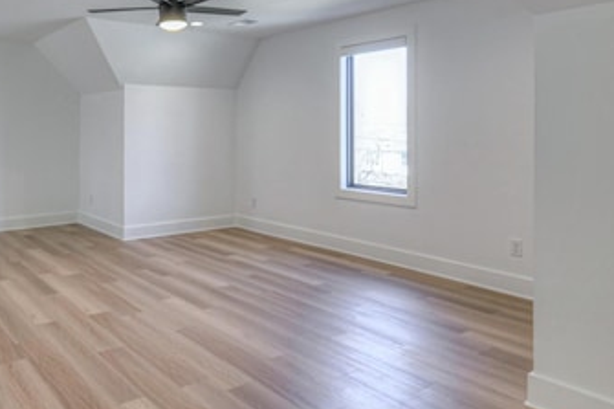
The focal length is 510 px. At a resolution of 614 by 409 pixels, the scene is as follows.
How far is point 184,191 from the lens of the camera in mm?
6319

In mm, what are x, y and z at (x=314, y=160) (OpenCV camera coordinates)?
(41, -511, 5784)

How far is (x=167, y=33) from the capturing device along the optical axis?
5.19 meters

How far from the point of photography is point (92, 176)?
6376 millimetres

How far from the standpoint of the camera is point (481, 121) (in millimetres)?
4477

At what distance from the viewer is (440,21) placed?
4577mm

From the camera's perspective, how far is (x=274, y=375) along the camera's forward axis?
9.36 feet

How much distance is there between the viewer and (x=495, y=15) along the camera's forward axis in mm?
4256

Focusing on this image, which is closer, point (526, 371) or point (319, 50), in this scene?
point (526, 371)

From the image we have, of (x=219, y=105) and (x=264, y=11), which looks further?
(x=219, y=105)

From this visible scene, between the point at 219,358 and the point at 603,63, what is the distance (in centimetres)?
236

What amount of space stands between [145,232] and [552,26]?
4.77 m

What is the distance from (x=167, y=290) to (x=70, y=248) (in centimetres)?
188

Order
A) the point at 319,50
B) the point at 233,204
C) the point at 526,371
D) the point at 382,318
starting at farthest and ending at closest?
the point at 233,204, the point at 319,50, the point at 382,318, the point at 526,371

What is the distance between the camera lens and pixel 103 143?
6.10 m

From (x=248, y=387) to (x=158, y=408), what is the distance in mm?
467

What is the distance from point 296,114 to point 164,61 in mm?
1641

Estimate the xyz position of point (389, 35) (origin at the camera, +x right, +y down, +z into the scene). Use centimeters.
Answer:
(75, -162, 493)

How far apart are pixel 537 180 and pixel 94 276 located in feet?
11.4

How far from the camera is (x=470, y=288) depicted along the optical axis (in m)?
4.57

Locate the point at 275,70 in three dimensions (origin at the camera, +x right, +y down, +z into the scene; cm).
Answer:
(-40, -163, 608)

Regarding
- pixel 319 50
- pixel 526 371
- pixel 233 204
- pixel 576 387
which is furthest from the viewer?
pixel 233 204

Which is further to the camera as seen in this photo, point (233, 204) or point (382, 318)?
point (233, 204)
